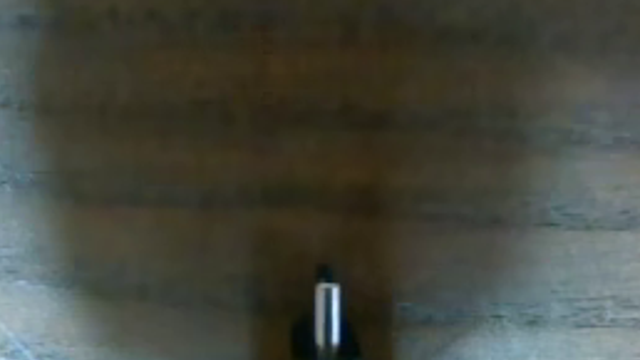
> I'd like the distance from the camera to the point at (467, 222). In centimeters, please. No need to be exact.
8 cm
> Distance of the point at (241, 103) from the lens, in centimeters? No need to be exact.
7 cm
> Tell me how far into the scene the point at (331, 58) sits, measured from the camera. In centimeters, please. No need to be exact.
7 cm
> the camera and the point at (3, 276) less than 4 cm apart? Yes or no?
no
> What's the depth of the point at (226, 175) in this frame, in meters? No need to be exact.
0.08 m
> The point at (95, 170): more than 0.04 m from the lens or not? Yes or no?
yes
